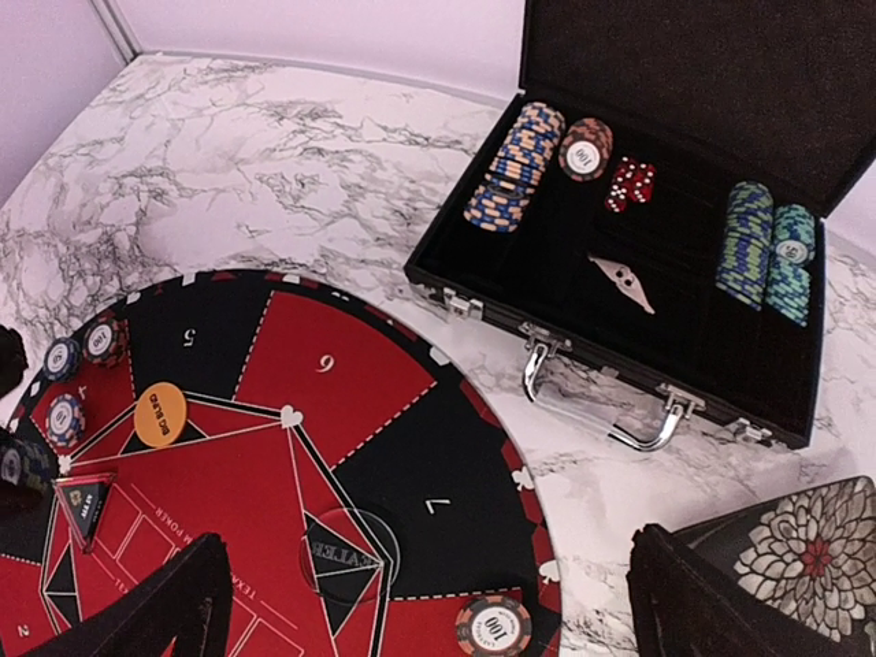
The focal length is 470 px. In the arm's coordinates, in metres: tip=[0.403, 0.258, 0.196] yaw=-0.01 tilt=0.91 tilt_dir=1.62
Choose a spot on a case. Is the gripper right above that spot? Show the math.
Case: at (728, 92)
Where the gripper would land: (452, 550)
Error right in the image ≈ 0.224 m
Error up in the image ≈ 0.283 m
Image right, in the arm's axes = (cos(yaw), sin(yaw)) = (cos(-0.01), sin(-0.01)) = (1.000, -0.010)
Image up, in the arm's axes = (-sin(yaw), cos(yaw)) = (0.010, 1.000)
Move = error right × image right + error up × image up = 0.224 × (1.000, -0.010) + 0.283 × (0.010, 1.000) = (0.227, 0.281) m
Goal = tip + move = (0.403, 0.258) + (0.227, 0.281) = (0.630, 0.539) m
Distance to move = √(0.227² + 0.281²) = 0.361 m
Lined up (within 0.02 m)? 0.361 ≥ 0.02, so no
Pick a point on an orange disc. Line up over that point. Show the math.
Orange disc: at (159, 414)
Where the gripper would land: (452, 550)
Error right in the image ≈ -0.209 m
Error up in the image ≈ 0.083 m
Image right, in the arm's axes = (cos(yaw), sin(yaw)) = (cos(-0.01), sin(-0.01)) = (1.000, -0.010)
Image up, in the arm's axes = (-sin(yaw), cos(yaw)) = (0.010, 1.000)
Move = error right × image right + error up × image up = -0.209 × (1.000, -0.010) + 0.083 × (0.010, 1.000) = (-0.208, 0.085) m
Goal = tip + move = (0.403, 0.258) + (-0.208, 0.085) = (0.195, 0.343) m
Distance to move = √((-0.208)² + 0.085²) = 0.225 m
Lined up before the move (within 0.02 m)? 0.225 ≥ 0.02, so no
